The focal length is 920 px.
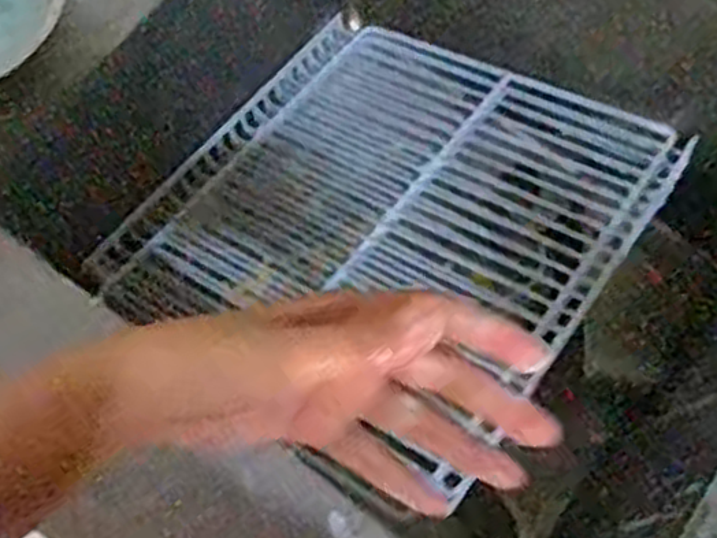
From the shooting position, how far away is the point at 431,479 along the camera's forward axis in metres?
0.375

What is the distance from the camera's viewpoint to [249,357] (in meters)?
0.339

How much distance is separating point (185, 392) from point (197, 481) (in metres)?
0.178

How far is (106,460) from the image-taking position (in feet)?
1.071

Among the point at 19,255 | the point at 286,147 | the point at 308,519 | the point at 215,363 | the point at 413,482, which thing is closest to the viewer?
the point at 215,363

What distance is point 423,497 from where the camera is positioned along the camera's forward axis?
1.238 feet

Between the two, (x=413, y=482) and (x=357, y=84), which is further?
(x=357, y=84)

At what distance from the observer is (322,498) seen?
51.6cm

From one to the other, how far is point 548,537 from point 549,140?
405 millimetres

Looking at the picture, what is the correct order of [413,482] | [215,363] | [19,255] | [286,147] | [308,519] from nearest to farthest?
1. [215,363]
2. [413,482]
3. [308,519]
4. [19,255]
5. [286,147]

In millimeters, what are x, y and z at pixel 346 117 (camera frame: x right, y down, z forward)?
(-11, -144, 874)

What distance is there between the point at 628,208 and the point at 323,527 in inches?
16.40

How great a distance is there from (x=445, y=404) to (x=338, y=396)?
42 millimetres

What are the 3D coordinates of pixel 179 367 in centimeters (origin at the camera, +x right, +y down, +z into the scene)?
(-6.6, 3.6, 33.5)

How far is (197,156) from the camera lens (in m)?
0.841

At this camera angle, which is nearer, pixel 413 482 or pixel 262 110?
pixel 413 482

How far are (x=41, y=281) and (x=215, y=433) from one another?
0.374 metres

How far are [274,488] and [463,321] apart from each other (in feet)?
0.660

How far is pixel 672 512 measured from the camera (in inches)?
21.52

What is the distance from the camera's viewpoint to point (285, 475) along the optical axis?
511 millimetres

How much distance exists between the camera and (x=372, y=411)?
367mm

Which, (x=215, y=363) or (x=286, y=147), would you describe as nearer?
(x=215, y=363)

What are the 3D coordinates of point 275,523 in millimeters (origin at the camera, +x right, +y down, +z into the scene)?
(-46, 140, 505)
